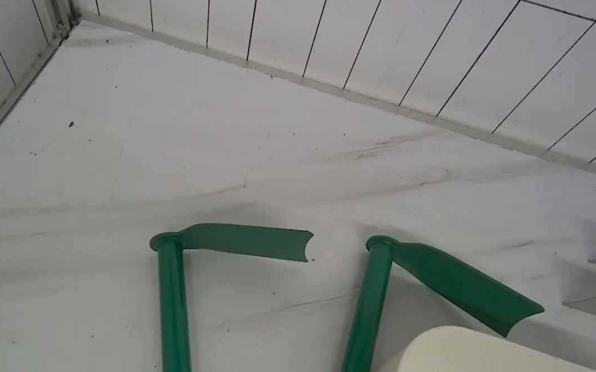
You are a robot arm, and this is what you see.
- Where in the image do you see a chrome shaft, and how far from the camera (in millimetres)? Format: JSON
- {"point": null, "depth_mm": null}
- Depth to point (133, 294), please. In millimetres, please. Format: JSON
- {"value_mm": 293}
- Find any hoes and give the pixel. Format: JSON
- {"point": [178, 356]}
